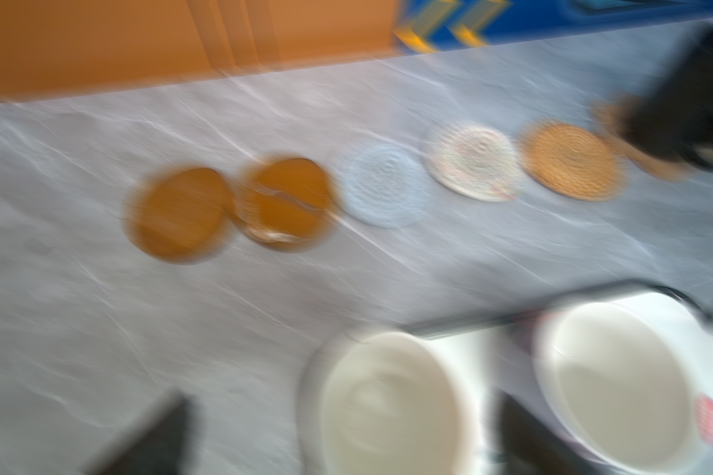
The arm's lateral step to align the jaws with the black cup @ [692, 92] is 35 centimetres right.
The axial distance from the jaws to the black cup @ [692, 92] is 26 centimetres.
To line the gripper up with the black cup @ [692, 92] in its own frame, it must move 7 centimetres up.
